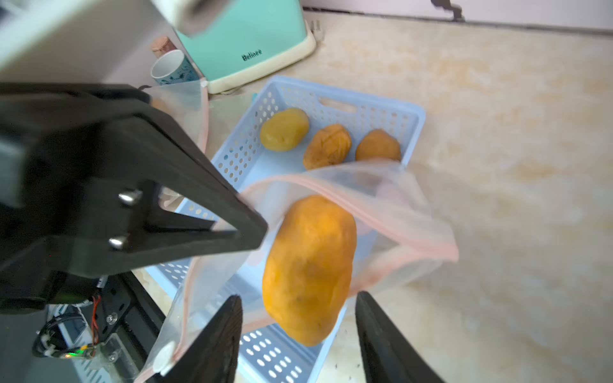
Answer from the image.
Q: Please state the horizontal and vertical adjustment that aligns the gripper's axis with the pale blue perforated basket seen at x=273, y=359. In centimetres, please. Reply in plain English.
A: 2.8 cm left and 16.3 cm down should do it.
Q: Quick sanity check: is the yellow potato seen at x=284, y=131 closer than 69 cm to the end effector tips?
A: yes
Q: How far away along the pointing direction is the pale blue perforated basket from the gripper fingertips in centimetres? Reply in plain English.
A: Around 6.0 cm forward.
